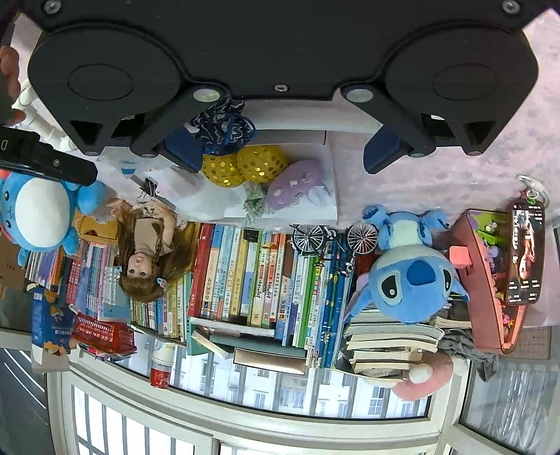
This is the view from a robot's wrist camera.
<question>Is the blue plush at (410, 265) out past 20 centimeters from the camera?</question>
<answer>Yes</answer>
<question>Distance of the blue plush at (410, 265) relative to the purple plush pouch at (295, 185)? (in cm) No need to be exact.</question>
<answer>~21 centimeters</answer>
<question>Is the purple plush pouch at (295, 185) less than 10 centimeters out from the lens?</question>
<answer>No</answer>
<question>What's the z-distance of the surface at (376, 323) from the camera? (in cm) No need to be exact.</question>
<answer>It's about 46 centimeters away.</answer>
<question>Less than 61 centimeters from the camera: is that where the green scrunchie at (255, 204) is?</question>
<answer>Yes</answer>
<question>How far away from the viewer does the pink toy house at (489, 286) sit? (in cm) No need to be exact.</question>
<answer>The depth is 32 centimeters.</answer>
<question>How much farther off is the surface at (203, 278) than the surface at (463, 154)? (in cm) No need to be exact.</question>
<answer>The surface at (203, 278) is 36 centimeters farther back.</answer>
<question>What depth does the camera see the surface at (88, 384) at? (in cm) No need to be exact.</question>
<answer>I'd estimate 65 centimeters.</answer>
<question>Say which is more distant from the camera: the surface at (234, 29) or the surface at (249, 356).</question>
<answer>The surface at (249, 356), by depth.</answer>
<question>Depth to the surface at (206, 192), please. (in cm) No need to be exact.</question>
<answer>39 centimeters, roughly.</answer>
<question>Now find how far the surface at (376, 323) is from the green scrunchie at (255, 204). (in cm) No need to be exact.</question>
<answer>Straight line: 31 centimeters.</answer>
